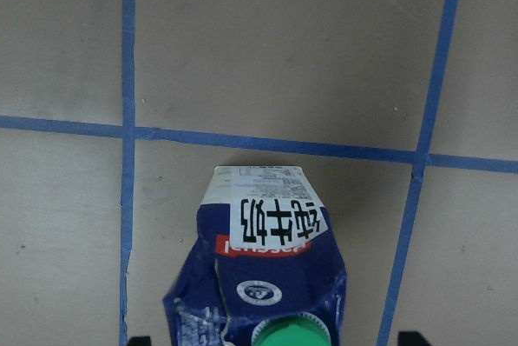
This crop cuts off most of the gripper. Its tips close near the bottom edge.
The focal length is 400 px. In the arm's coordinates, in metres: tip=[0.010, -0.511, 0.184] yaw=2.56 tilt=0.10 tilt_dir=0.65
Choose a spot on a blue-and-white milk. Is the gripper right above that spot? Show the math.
Blue-and-white milk: pixel (266, 240)
Spot straight below the gripper: (271, 342)
Gap right in the image ~ 0.000 m
Gap up in the image ~ 0.027 m
Image right, in the arm's axes = (cos(yaw), sin(yaw)) = (cos(2.56), sin(2.56)) = (-0.836, 0.549)
Image up, in the arm's axes = (-sin(yaw), cos(yaw)) = (-0.549, -0.836)
Move = gap right * image right + gap up * image up = 0.000 * (-0.836, 0.549) + 0.027 * (-0.549, -0.836) = (-0.015, -0.023) m
Goal = tip + move = (0.010, -0.511) + (-0.015, -0.023) = (-0.005, -0.534) m
Distance to move = sqrt((-0.015)**2 + (-0.023)**2) = 0.027 m
Lined up (within 0.02 m)? 0.027 >= 0.02, so no
